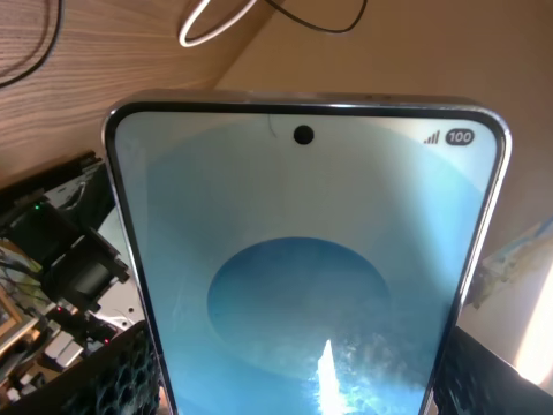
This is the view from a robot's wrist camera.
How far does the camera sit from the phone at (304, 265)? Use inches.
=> 3.0 inches
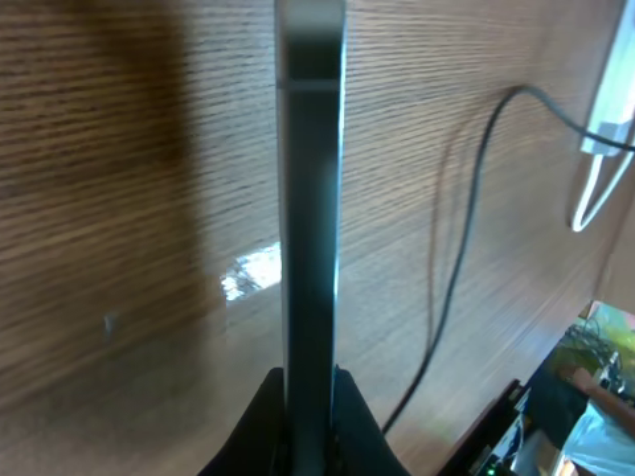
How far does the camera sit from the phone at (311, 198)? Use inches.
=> 2.3 inches
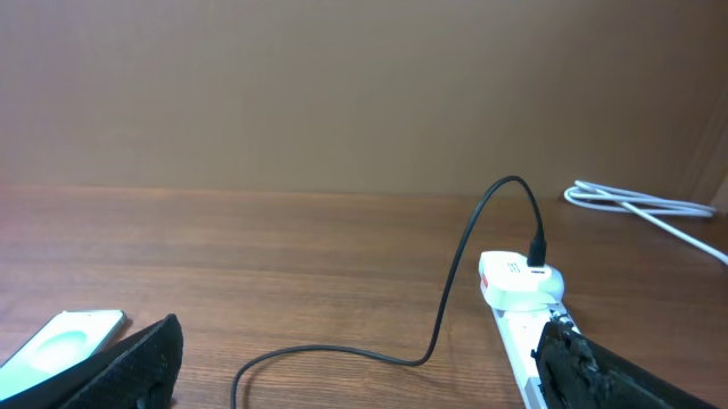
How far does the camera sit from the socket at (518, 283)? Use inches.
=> 13.1 inches
